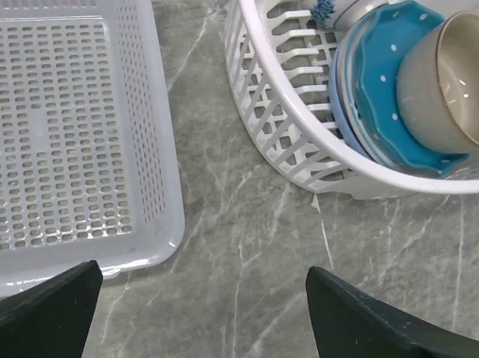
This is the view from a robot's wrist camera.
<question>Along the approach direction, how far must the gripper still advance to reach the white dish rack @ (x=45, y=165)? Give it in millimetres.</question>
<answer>231 mm</answer>
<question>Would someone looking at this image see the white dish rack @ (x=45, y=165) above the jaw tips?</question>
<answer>yes</answer>
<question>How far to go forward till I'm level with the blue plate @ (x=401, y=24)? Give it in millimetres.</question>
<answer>369 mm</answer>
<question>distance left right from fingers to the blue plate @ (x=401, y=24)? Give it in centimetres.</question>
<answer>21.3 cm to the right</answer>
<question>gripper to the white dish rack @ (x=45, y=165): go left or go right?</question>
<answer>left</answer>
